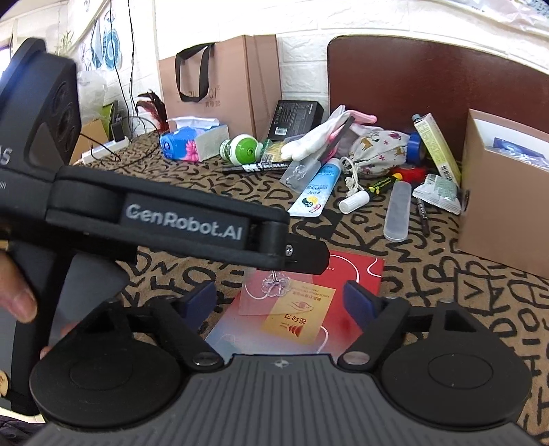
does pixel (413, 288) sit closer to the lens than pixel (145, 171) does
A) No B) Yes
Answer: B
Where along the depth axis is pixel (176, 229), counting from the camera?
A) 13.8 cm B) 7.6 cm
Answer: B
How much more depth does the paper bag located at (220, 86) have than pixel (425, 131)?
A) 2.6 cm B) 5.0 cm C) 17.7 cm D) 9.4 cm
Answer: C
